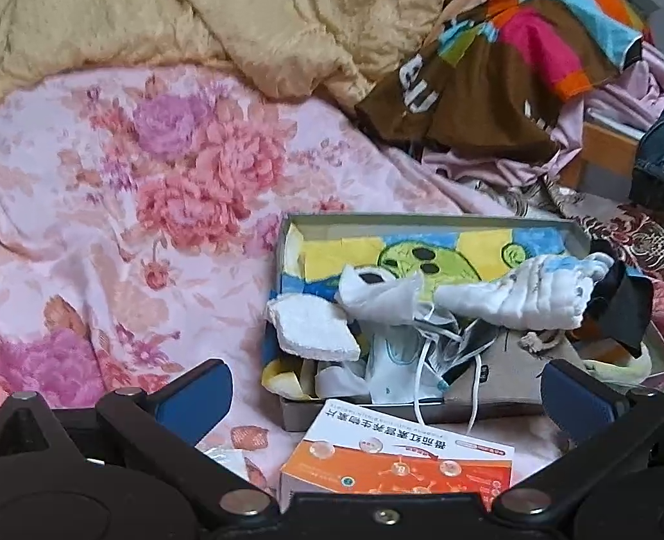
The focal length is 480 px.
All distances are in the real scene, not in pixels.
**How far apart, point to point, are the spot at pixel 623,375 and the spot at pixel 542,11? Roughly is fine. Say it as you would aloud.**
six hundred seventeen millimetres

**Give an estimate of the distance between the spot at pixel 148,235 and the spot at pixel 325,161. Roughly is fine. Say it as you would aloud.**
two hundred ninety-seven millimetres

**Along the viewing direction, how far away is the spot at pixel 623,375? Roughly is fine. Say it as you would aloud.**
three hundred twelve millimetres

**Which sits in front relative to the camera, the spot at pixel 325,161 or the spot at pixel 346,354?**
the spot at pixel 346,354

**I'd like the distance from the camera to the spot at pixel 339,327. Roughly is fine. Say it as you would aloud.**
three hundred forty-six millimetres

